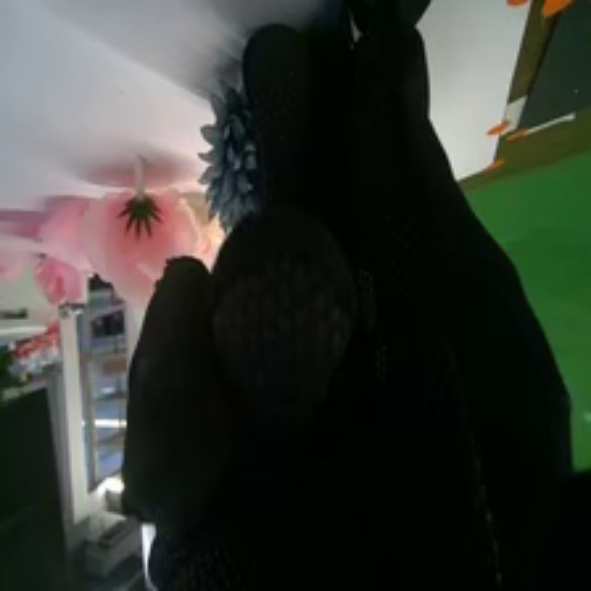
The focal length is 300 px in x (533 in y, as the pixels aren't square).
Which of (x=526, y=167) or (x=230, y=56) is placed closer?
(x=230, y=56)

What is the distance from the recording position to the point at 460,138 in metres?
0.188

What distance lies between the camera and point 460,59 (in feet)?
0.387

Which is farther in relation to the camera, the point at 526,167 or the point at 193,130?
the point at 526,167

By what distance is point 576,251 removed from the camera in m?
0.306

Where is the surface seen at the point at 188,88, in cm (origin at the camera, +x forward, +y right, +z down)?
(10.3, -3.8, -4.0)

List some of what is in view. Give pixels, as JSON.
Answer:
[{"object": "blue-grey flower", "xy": [230, 159]}]

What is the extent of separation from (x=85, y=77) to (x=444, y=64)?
128 mm

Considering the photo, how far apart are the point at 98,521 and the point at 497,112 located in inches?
195.87

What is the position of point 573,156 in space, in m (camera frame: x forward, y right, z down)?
(0.282, 0.262, -0.073)

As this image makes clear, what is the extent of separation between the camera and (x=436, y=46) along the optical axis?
10.8cm

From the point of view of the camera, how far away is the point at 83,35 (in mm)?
78

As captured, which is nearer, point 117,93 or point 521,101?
point 117,93

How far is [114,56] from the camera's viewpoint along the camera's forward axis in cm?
8.6

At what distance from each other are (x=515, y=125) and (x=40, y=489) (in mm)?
1008

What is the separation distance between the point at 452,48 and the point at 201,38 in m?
0.090

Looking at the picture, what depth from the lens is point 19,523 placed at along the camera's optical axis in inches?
26.99

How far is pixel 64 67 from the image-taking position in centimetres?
8.6
